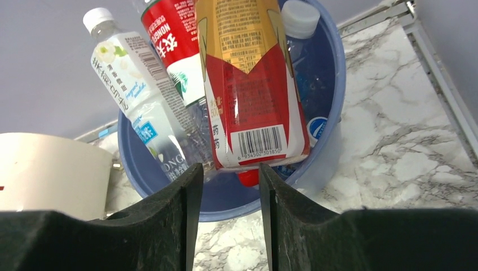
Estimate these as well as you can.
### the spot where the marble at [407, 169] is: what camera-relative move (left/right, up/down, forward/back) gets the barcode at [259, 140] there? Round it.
Right 10 inches, down 2 inches, forward 9 inches

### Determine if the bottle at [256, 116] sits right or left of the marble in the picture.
Left

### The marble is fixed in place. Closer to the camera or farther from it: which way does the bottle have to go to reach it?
Farther

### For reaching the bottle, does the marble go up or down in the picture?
Up

